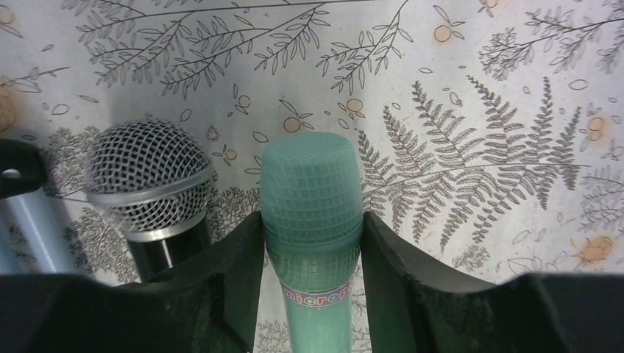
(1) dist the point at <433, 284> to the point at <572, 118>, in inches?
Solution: Roughly 6.8 inches in a straight line.
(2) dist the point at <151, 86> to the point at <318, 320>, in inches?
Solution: Roughly 5.4 inches in a straight line.
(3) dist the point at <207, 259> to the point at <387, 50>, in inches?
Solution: Roughly 5.1 inches in a straight line.
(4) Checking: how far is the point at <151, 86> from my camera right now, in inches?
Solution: About 6.1 inches.
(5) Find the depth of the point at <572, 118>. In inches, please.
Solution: Somewhere near 7.0 inches.
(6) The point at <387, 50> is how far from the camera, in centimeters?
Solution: It's roughly 15.8 centimeters from the lens.
